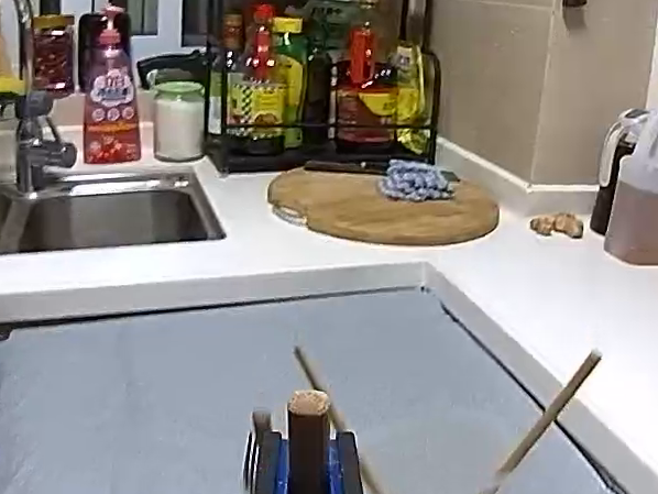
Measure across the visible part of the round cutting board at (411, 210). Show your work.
Physical span ≈ 34.1 cm
Edge pixels: (268, 201), (497, 217)
Apparent span = √((497 − 268)² + (217 − 201)²) = 230 px
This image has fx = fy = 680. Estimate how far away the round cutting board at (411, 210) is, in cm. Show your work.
Distance from the camera = focal length × physical span ÷ apparent span = 680 × 34.1 ÷ 230 = 100.8 cm
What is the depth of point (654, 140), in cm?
84.1
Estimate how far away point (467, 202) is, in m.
1.020
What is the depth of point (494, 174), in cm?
107.3
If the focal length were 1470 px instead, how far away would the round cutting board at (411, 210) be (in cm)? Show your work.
Distance from the camera = focal length × physical span ÷ apparent span = 1470 × 34.1 ÷ 230 = 217.9 cm
